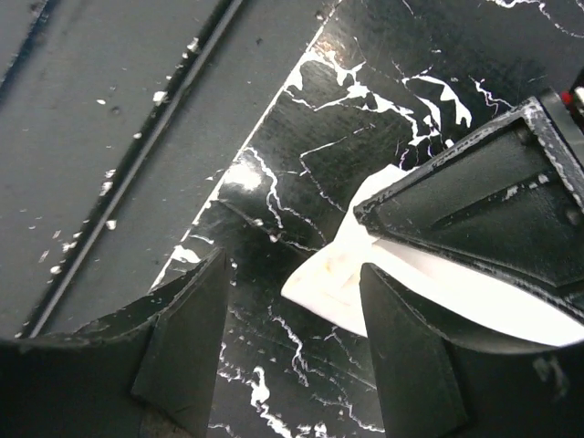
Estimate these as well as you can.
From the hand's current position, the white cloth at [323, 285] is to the right.
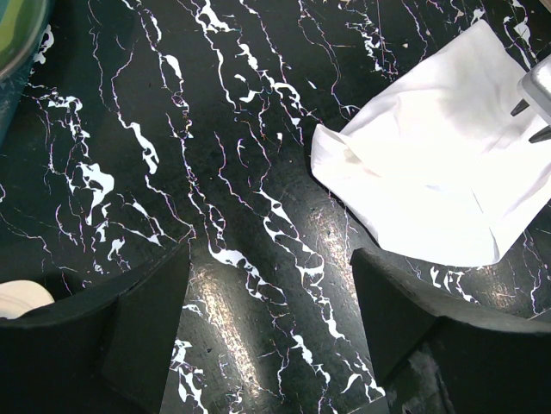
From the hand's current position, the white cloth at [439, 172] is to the right.
